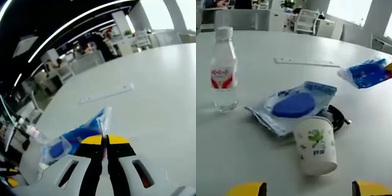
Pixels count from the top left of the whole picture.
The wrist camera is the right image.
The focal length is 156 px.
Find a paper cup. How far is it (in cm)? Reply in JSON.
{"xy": [315, 144], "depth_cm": 22.2}
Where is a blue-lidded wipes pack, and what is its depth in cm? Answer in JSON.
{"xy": [294, 105], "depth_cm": 33.8}
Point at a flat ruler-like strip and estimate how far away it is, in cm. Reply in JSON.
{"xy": [306, 62], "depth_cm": 61.0}
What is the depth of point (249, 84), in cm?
39.7
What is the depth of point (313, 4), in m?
4.257
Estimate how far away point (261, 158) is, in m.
0.240
